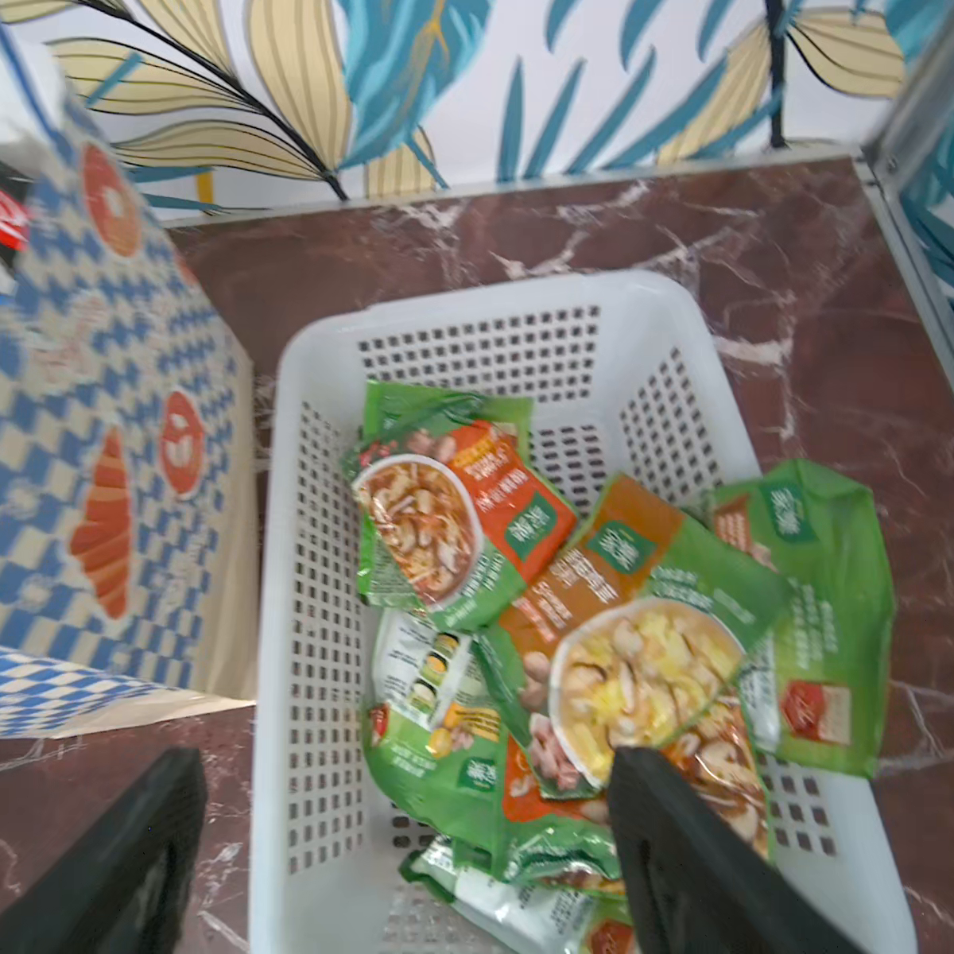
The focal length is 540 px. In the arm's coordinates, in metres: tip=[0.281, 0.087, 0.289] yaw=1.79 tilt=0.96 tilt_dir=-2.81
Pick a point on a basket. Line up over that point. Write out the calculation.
Basket: at (280, 578)
Where the gripper would land: (469, 777)
Error right in the picture ≈ -0.097 m
Error up in the picture ≈ 0.090 m
Picture right, in the arm's axes = (cos(yaw), sin(yaw)) = (cos(1.79), sin(1.79)) = (-0.217, 0.976)
Picture up, in the arm's axes = (-sin(yaw), cos(yaw)) = (-0.976, -0.217)
Move = error right × picture right + error up × picture up = -0.097 × (-0.217, 0.976) + 0.090 × (-0.976, -0.217) = (-0.067, -0.114) m
New position = tip + move = (0.281, 0.087) + (-0.067, -0.114) = (0.214, -0.027) m
Distance to move = √((-0.067)² + (-0.114)²) = 0.132 m
Lined up before the move (within 0.02 m)? 0.132 ≥ 0.02, so no
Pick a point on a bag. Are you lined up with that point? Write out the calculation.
Bag: at (82, 496)
Where the gripper would land: (469, 777)
Error right in the picture ≈ -0.136 m
Error up in the picture ≈ 0.088 m
Picture right, in the arm's axes = (cos(yaw), sin(yaw)) = (cos(1.79), sin(1.79)) = (-0.217, 0.976)
Picture up, in the arm's axes = (-sin(yaw), cos(yaw)) = (-0.976, -0.217)
Move = error right × picture right + error up × picture up = -0.136 × (-0.217, 0.976) + 0.088 × (-0.976, -0.217) = (-0.056, -0.152) m
New position = tip + move = (0.281, 0.087) + (-0.056, -0.152) = (0.225, -0.065) m
Distance to move = √((-0.056)² + (-0.152)²) = 0.162 m
Lined up (within 0.02 m)? 0.162 ≥ 0.02, so no
